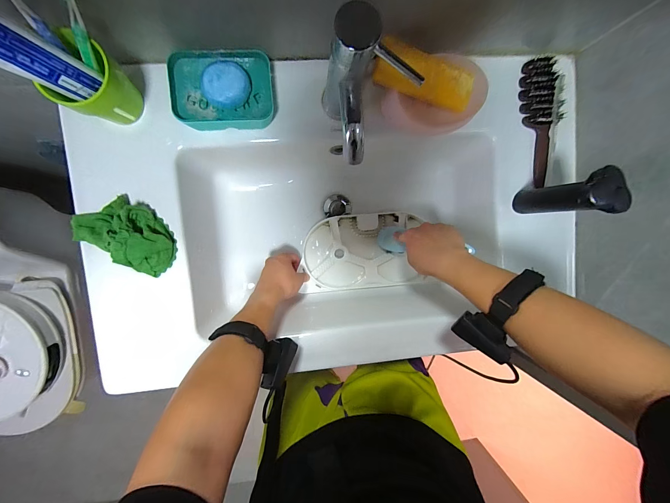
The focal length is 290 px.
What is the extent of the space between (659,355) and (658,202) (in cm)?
26.0

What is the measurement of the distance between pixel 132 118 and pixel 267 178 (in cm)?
23.6

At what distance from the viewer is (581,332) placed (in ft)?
0.875

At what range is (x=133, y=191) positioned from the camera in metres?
0.431

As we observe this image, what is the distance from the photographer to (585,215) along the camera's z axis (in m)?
0.472

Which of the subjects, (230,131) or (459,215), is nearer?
(230,131)

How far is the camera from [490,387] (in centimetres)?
136.2

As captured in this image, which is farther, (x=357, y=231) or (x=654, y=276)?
(x=357, y=231)

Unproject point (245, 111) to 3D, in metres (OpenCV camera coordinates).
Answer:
(-0.130, -0.202, 0.415)

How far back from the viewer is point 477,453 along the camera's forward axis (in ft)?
4.100

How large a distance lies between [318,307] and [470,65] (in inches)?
17.73

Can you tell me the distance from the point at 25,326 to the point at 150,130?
669mm

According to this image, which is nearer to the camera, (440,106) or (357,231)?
(440,106)

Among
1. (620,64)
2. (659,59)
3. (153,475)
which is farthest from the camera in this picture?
(620,64)

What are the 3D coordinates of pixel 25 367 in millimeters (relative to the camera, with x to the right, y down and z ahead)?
(-775, 291, 718)

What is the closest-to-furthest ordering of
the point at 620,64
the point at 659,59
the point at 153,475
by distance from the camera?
the point at 153,475
the point at 659,59
the point at 620,64

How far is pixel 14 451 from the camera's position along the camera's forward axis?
129.6 centimetres

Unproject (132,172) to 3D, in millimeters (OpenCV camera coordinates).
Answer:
(-302, -119, 429)

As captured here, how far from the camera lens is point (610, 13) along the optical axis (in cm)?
40.1

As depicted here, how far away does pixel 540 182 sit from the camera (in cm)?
47.6

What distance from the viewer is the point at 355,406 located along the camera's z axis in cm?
52.9

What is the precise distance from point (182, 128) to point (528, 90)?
1.778 ft

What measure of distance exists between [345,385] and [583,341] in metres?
0.430
